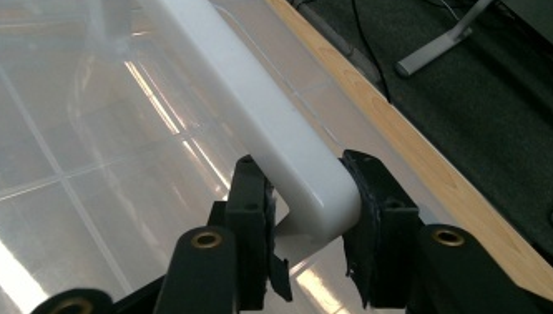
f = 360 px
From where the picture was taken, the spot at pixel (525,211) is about 1261 mm away.
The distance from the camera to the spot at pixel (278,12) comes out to 454 mm.
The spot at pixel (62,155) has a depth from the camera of 308 mm.
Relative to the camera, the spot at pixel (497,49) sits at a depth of 1619 mm.
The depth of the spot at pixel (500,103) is 1469 mm.
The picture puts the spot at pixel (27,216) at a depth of 282 mm.
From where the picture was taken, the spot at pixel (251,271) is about 78 mm away.
